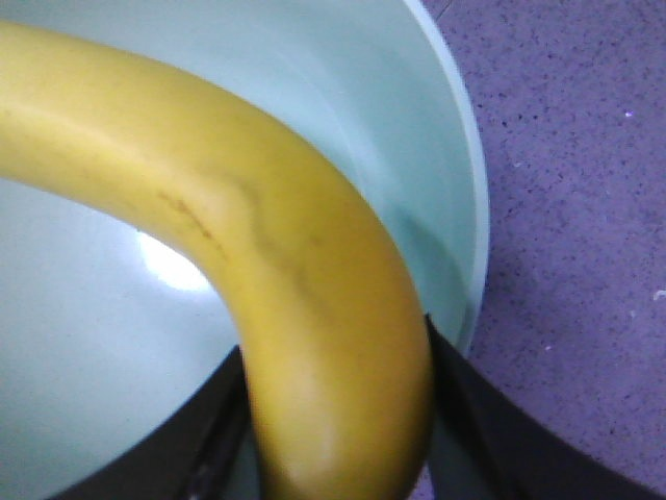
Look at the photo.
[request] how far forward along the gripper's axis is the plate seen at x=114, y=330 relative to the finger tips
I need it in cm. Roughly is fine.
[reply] 9 centimeters
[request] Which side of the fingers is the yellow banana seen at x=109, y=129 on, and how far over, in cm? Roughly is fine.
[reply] Left by 4 centimeters
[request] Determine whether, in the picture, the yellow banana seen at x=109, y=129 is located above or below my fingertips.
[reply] Above
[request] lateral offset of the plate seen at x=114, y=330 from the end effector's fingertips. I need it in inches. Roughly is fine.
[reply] Left by 4 inches
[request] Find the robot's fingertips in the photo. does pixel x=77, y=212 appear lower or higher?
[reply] Higher
